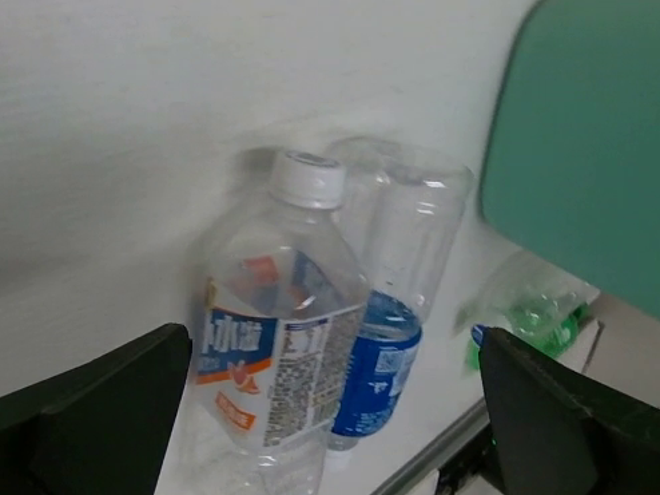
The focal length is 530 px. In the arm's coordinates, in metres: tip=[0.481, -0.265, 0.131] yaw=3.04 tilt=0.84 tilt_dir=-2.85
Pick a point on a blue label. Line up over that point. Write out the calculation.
Blue label: at (380, 365)
Where the gripper would land: (144, 212)
Gap right in the image ≈ 0.083 m
Gap up in the image ≈ -0.103 m
Image right, in the arm's axes = (cos(yaw), sin(yaw)) = (cos(3.04), sin(3.04)) = (-0.995, 0.101)
Image up, in the arm's axes = (-sin(yaw), cos(yaw)) = (-0.101, -0.995)
Move = gap right × image right + gap up × image up = 0.083 × (-0.995, 0.101) + (-0.103) × (-0.101, -0.995) = (-0.072, 0.111) m
Goal = tip + move = (0.481, -0.265) + (-0.072, 0.111) = (0.409, -0.154) m
Distance to move = √((-0.072)² + 0.111²) = 0.132 m
Lined up before the move (within 0.02 m)? 0.132 ≥ 0.02, so no
